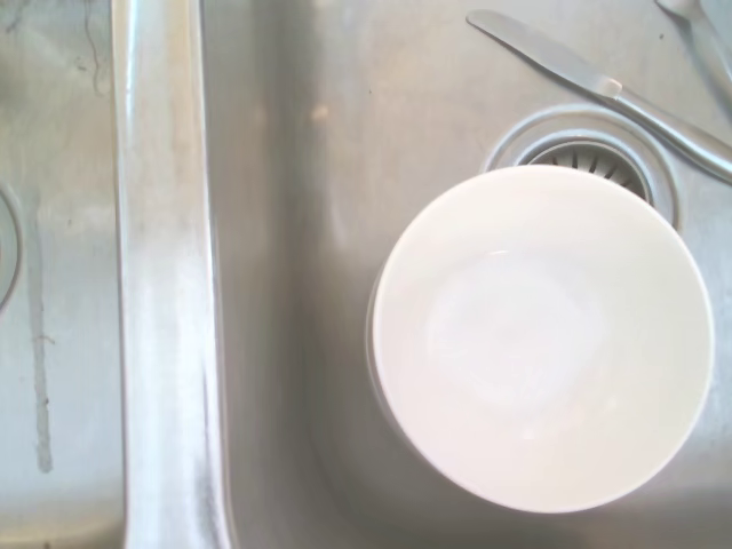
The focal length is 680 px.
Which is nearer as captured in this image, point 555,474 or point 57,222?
point 555,474

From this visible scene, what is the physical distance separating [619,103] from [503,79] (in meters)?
0.072

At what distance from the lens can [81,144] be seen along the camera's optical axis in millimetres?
412

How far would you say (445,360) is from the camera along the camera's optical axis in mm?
326

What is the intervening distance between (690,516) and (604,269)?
7.10 inches

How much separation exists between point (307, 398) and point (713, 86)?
12.23 inches

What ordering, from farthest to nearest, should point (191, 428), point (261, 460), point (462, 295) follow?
point (462, 295)
point (261, 460)
point (191, 428)

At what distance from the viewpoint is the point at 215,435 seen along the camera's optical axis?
0.210m

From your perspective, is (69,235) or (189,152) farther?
(69,235)

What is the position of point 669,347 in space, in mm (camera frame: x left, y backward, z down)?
(-134, -315, 31)

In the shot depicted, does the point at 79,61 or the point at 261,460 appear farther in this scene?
the point at 79,61

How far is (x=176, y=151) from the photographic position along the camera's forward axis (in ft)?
0.716

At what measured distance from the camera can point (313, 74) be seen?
0.417 metres

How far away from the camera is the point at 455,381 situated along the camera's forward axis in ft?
1.066

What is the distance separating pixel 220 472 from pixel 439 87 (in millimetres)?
287

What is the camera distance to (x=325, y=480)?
39.0 centimetres

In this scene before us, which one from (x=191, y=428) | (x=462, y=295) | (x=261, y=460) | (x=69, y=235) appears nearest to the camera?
(x=191, y=428)

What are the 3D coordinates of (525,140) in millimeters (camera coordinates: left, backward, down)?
(-91, -419, -84)

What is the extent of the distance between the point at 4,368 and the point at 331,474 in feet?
0.653

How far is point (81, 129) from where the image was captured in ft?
1.355

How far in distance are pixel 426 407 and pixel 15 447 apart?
24.8cm

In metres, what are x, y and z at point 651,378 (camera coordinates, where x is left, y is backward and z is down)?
(-0.126, -0.316, 0.046)

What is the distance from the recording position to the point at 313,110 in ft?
1.364
